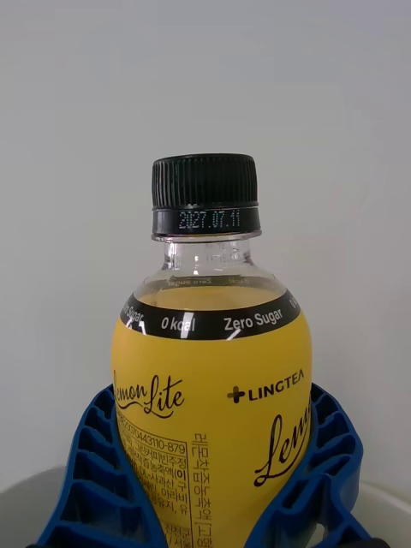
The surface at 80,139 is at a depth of 0.322 meters.
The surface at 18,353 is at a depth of 0.387 meters.
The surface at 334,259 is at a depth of 0.256 meters.
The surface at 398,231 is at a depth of 0.248 meters.
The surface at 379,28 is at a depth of 0.255 meters.
